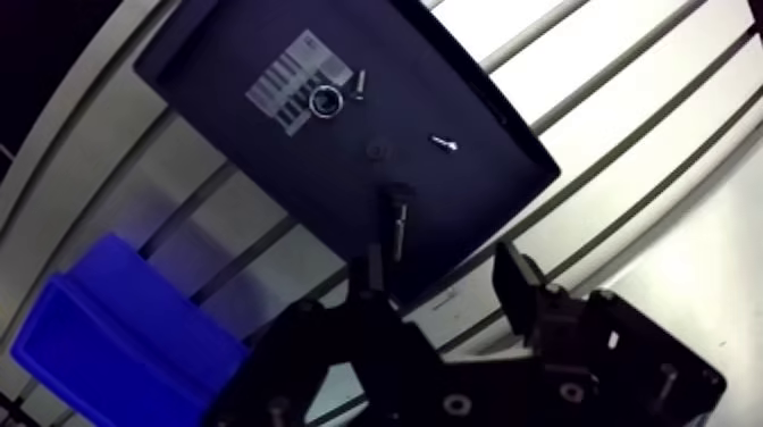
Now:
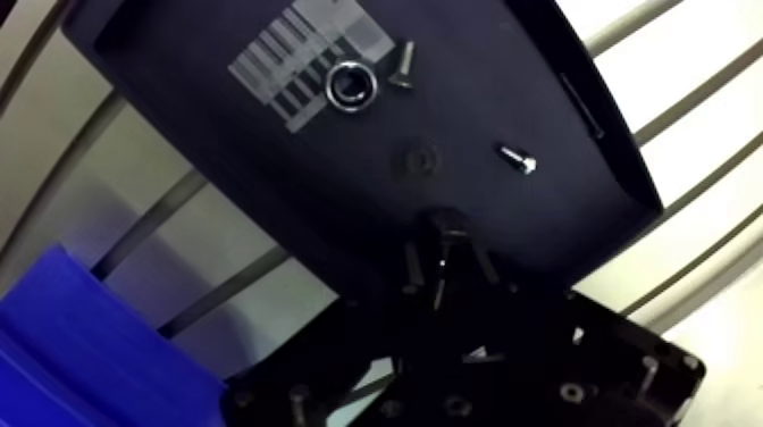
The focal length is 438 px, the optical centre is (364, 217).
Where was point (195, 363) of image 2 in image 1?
[219, 326]
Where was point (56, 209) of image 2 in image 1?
[111, 204]
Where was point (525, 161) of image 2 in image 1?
[449, 145]
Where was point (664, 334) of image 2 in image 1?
[601, 283]
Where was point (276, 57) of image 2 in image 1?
[276, 86]
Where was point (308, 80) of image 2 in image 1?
[298, 100]
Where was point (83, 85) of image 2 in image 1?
[138, 109]
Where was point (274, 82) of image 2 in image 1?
[276, 102]
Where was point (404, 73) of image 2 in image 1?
[360, 90]
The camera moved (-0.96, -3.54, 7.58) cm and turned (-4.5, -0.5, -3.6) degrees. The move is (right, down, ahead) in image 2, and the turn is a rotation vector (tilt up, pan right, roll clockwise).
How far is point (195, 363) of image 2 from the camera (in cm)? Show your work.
Same point in image 1: (219, 326)
Lens distortion: too large to triangulate
Estimated depth ≈ 22.8 cm
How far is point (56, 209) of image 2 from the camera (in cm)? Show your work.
Same point in image 1: (111, 204)
Lens distortion: too large to triangulate
Estimated depth ≈ 18.1 cm
